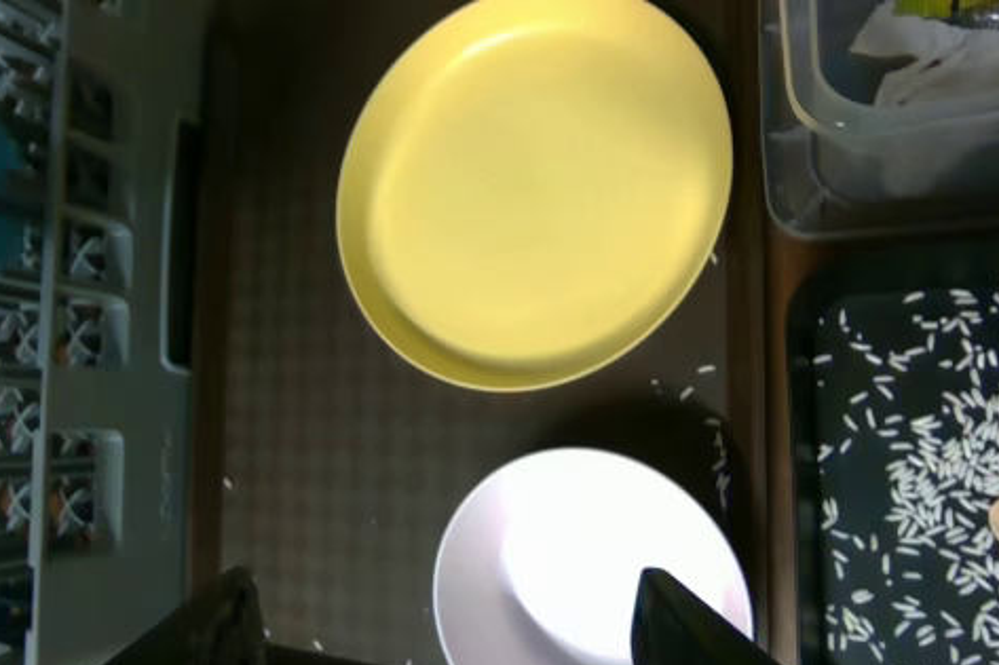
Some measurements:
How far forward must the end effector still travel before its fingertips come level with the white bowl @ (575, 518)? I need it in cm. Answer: The white bowl @ (575, 518): 17.4 centimetres.
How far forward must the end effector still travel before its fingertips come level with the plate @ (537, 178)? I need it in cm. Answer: The plate @ (537, 178): 26.1 centimetres.
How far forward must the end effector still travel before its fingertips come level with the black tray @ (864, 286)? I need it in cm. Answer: The black tray @ (864, 286): 18.1 centimetres.
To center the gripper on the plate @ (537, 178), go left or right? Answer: Right for the plate @ (537, 178).
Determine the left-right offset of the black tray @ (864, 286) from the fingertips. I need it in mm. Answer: Looks like 161 millimetres right.
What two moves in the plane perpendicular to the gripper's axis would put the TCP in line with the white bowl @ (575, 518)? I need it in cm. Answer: It's 5.8 centimetres right and 10.9 centimetres down in the gripper's frame.
